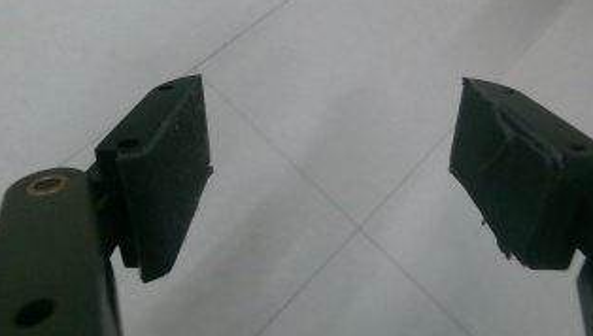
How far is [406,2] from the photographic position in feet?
0.60

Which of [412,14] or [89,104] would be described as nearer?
[89,104]

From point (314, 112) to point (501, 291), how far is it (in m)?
0.09

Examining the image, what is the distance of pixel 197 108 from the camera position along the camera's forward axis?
0.335 ft

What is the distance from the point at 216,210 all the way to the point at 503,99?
0.319ft

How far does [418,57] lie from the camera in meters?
0.17

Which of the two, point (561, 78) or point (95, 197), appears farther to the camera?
point (561, 78)

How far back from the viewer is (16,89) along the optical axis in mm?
159

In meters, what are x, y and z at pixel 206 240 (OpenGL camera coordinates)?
(-0.030, -0.025, -0.141)

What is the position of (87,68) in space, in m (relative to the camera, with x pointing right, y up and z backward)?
(-0.084, 0.040, -0.164)

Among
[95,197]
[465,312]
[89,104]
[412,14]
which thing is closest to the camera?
[95,197]

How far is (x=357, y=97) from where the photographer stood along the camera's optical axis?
16.3 cm

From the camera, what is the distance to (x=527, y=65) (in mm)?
172

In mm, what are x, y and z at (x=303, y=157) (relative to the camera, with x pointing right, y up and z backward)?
(3, 4, -153)

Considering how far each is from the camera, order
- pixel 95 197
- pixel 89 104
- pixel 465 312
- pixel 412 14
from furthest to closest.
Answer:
pixel 412 14, pixel 89 104, pixel 465 312, pixel 95 197

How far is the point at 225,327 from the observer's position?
0.13 metres

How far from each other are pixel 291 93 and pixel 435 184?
0.07 metres

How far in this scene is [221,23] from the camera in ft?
0.57

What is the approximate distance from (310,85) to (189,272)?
0.08 m

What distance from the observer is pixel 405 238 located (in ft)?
0.47

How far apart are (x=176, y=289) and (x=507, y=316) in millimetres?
109
